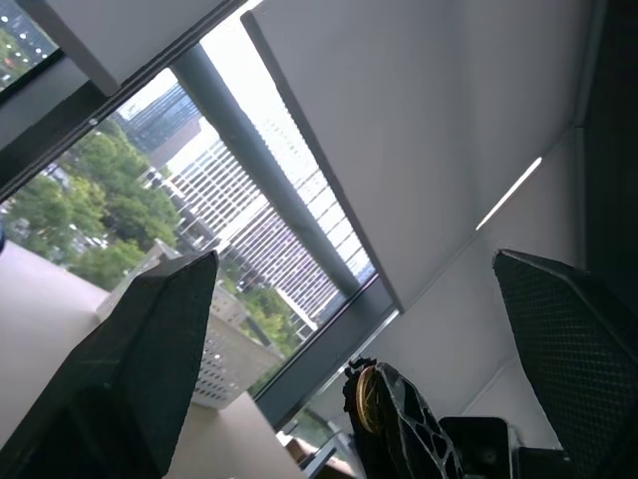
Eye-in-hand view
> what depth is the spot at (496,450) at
Approx. 0.206m
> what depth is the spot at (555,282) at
Approx. 0.076m
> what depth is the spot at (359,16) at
Approx. 0.872m
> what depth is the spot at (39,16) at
Approx. 0.507m
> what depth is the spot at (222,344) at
Approx. 0.589m
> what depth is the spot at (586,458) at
Approx. 0.067m
